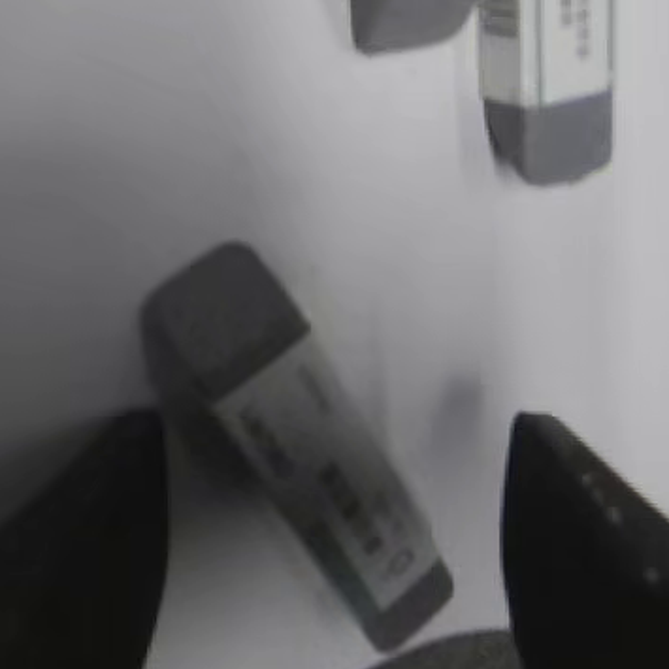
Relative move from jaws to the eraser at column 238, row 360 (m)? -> Left: 0.012 meters, up: 0.019 meters, forward: 0.003 meters
